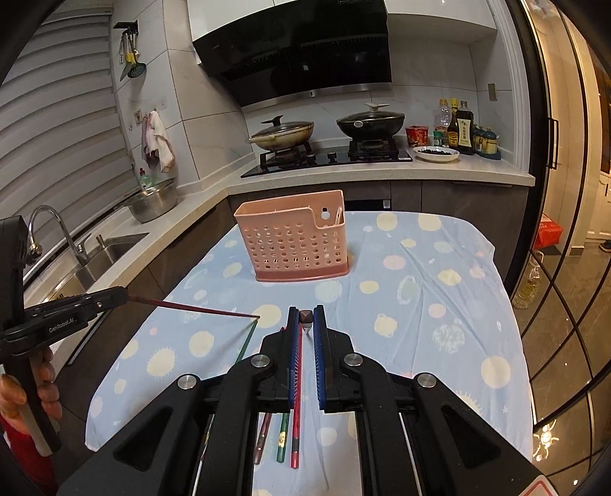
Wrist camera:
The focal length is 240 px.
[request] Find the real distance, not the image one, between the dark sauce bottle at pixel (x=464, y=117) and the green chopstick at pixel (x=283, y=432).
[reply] ~124.9 cm.
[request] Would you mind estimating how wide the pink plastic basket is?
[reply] ~17.8 cm.
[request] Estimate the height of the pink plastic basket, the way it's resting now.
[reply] ~14.2 cm.
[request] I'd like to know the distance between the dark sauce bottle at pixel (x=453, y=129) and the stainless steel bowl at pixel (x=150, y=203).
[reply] ~142.1 cm.
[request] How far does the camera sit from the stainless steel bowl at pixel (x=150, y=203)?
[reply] ~78.6 cm.
